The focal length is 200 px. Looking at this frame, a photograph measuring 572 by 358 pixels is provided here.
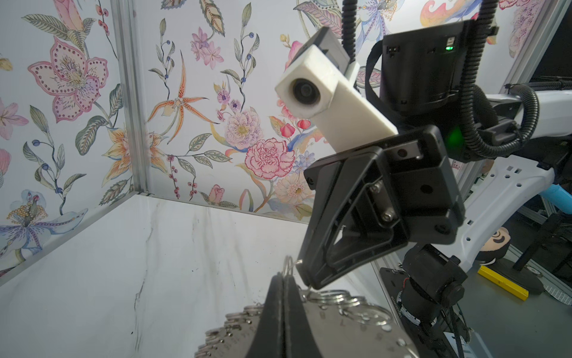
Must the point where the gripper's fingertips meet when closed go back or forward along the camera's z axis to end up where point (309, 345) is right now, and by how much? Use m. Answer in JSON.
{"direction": "back", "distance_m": 0.036}

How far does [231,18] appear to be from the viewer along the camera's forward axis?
1.703ft

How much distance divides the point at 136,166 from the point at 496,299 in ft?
3.412

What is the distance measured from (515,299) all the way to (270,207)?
0.672 metres

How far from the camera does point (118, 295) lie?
0.352 meters

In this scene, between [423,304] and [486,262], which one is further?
[486,262]

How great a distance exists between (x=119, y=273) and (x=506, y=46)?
1015 millimetres

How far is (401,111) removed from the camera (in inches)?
7.01

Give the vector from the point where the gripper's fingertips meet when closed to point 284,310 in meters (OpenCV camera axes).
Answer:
(0.002, -0.006, -0.023)

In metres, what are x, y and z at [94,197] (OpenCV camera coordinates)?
(-0.498, 0.059, 0.530)

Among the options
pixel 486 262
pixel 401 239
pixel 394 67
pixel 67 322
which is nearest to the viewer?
pixel 401 239

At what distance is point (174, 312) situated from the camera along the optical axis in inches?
13.46

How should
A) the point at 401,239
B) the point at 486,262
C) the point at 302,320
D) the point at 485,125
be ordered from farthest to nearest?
the point at 486,262
the point at 485,125
the point at 401,239
the point at 302,320

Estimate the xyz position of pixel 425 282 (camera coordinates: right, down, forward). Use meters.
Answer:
(0.248, 0.176, 0.348)

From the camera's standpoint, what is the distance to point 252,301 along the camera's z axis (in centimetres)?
38.2

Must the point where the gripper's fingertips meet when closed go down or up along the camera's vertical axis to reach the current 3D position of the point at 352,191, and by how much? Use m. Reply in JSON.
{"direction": "up", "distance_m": 0.041}

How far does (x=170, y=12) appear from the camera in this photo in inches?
20.51

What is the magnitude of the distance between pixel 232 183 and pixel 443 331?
615mm

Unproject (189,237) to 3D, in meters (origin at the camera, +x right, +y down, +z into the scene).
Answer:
(-0.231, 0.148, 0.498)

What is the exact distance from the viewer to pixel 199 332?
323mm

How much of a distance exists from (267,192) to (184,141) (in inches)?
12.08

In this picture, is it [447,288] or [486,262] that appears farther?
[486,262]

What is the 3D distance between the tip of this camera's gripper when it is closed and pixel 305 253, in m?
0.025

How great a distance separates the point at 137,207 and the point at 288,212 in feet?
1.487

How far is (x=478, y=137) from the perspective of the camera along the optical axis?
0.180m

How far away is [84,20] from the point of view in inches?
17.32

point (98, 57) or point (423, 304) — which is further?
point (98, 57)
